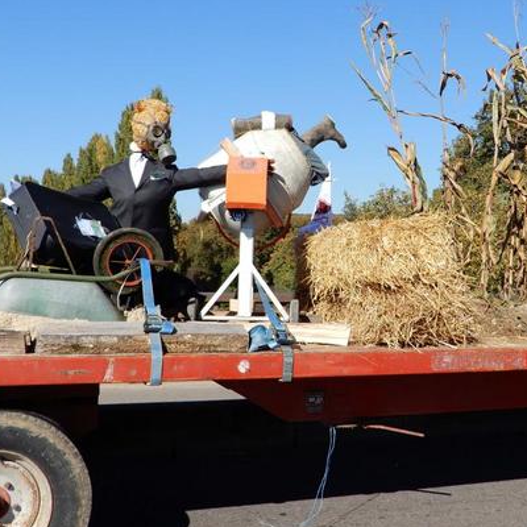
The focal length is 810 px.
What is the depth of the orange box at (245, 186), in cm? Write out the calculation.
Edge pixels: (248, 156), (248, 211)
Actual size ≈ 32.9 cm
Size in pixels = 211 − 156 = 55 px
Distance = focal length × actual size ÷ size in pixels = 810 × 32.9 ÷ 55 = 484.5 cm
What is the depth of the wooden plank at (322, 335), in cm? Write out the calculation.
Edge pixels: (289, 332), (350, 334)
Actual size ≈ 30.0 cm
Size in pixels = √((350 − 289)² + (334 − 332)²) = 61 px
Distance = focal length × actual size ÷ size in pixels = 810 × 30.0 ÷ 61 = 398.4 cm
